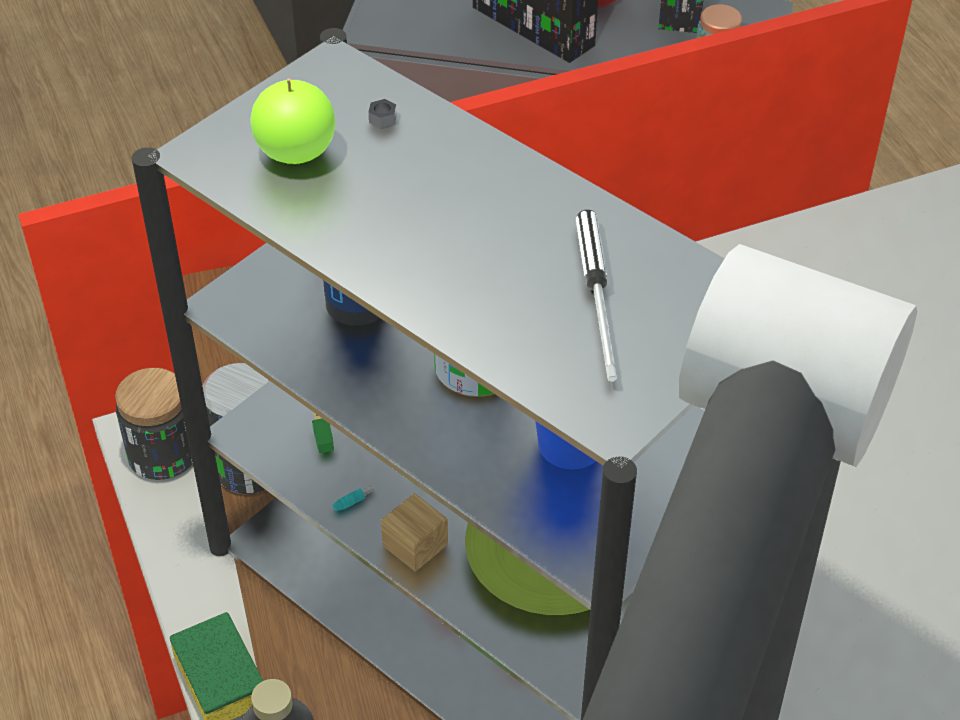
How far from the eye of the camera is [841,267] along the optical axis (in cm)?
181.0

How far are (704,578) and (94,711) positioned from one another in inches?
70.89

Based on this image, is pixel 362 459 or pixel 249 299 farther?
pixel 362 459

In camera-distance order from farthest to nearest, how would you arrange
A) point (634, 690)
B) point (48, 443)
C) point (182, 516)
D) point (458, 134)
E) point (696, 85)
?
point (48, 443)
point (696, 85)
point (182, 516)
point (458, 134)
point (634, 690)

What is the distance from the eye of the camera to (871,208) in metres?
1.874

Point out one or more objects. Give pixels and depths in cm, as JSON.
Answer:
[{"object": "block", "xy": [414, 532], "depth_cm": 132.0}, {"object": "screwdriver", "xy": [596, 278], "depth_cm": 110.3}]

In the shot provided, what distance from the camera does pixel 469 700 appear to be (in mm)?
1440

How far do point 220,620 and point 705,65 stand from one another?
86.9cm

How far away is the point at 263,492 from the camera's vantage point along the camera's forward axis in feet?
5.251

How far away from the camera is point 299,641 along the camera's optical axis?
4.881 feet

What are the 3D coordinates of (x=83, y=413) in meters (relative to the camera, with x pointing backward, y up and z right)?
(-1.914, -0.061, -0.454)

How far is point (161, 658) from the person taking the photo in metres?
2.308

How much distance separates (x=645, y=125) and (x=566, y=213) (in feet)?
2.648

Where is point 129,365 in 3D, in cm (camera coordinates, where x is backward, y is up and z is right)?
(-188.9, -0.6, -39.6)

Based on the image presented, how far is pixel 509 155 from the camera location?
3.957 ft

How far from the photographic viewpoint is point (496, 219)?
1.161 metres

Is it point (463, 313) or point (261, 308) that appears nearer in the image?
point (463, 313)

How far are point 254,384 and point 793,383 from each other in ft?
2.547
